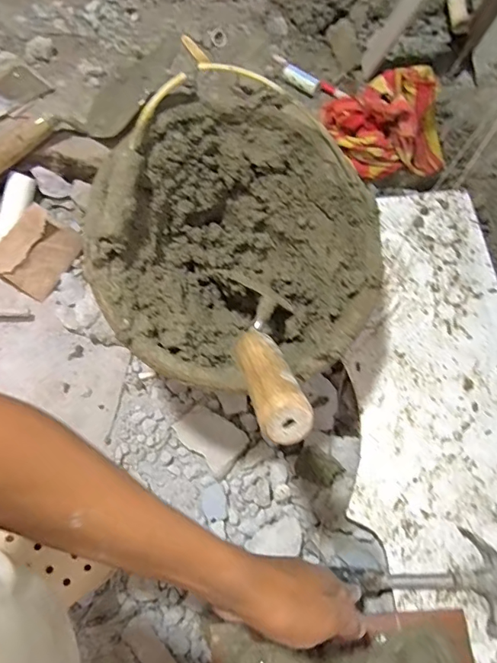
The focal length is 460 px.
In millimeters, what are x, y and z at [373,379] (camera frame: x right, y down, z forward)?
(150, 57, 550)

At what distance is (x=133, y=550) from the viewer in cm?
30.2

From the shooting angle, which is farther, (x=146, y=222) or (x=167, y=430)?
(x=167, y=430)

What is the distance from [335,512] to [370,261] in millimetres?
281

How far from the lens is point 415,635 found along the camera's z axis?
1.445 feet

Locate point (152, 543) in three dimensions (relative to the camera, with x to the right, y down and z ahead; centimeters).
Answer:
(-6.4, 14.1, 30.3)

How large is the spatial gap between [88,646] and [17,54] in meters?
0.738

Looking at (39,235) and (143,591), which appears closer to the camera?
(143,591)

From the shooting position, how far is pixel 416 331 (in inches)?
22.49

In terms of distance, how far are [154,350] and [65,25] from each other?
0.571 meters

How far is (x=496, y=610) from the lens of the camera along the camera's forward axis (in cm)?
44.6

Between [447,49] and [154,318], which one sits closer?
[154,318]

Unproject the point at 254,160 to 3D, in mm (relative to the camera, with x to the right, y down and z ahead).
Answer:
(6, -169, 451)

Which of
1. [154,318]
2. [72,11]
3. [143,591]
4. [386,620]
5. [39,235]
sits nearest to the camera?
[154,318]

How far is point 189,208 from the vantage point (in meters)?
0.479

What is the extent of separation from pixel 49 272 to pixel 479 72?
65.1 centimetres

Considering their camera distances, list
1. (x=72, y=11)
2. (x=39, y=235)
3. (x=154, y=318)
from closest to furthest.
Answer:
(x=154, y=318) → (x=39, y=235) → (x=72, y=11)

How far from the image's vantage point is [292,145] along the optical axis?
0.468 metres

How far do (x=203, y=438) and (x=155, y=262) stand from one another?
23.4 centimetres

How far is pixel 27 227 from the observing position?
1.842 ft

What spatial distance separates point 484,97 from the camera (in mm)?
645

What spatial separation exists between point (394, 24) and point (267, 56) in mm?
184

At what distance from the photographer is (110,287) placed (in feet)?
1.277
